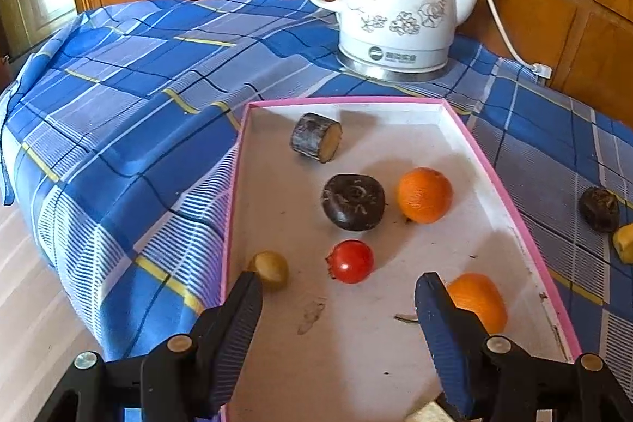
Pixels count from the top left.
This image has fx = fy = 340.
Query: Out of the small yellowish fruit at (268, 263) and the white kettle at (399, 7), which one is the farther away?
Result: The white kettle.
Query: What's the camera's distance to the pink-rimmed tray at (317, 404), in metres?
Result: 0.147 m.
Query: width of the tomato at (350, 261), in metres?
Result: 0.026 m.
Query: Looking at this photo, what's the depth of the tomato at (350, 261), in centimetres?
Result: 18.5 cm.
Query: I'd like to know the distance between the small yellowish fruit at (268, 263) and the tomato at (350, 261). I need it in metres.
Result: 0.046 m.
